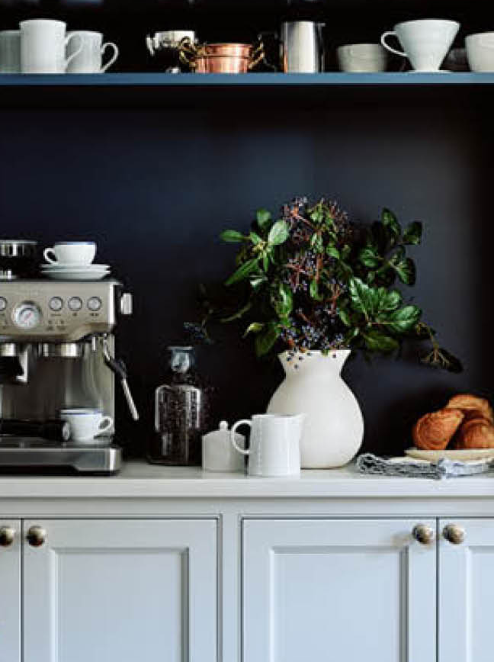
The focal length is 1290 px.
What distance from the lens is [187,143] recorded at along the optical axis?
2.84 meters

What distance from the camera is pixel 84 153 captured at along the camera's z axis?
283 centimetres

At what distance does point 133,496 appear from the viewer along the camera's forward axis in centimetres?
240

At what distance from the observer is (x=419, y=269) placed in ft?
9.43

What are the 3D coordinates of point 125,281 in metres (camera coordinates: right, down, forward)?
(-0.27, -0.11, 2.85)

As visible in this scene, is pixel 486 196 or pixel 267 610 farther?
pixel 486 196

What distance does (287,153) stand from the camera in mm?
2852

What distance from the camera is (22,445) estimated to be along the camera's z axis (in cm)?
247

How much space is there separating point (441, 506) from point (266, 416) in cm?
36

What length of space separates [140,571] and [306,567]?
1.02 feet

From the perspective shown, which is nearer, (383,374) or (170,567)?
(170,567)

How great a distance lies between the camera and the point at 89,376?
8.52 ft

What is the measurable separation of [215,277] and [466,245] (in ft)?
1.83

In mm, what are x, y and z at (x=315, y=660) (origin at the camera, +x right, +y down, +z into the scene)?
(127, 611, 2442)

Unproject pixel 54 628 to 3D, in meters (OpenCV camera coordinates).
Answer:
(-0.36, 0.55, 2.42)

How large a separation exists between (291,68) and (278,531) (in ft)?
2.97

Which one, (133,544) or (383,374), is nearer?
(133,544)

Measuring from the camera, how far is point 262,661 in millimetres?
2434

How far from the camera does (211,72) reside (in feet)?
8.39

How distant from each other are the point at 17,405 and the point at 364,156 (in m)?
0.93

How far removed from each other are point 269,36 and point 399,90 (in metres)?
0.30
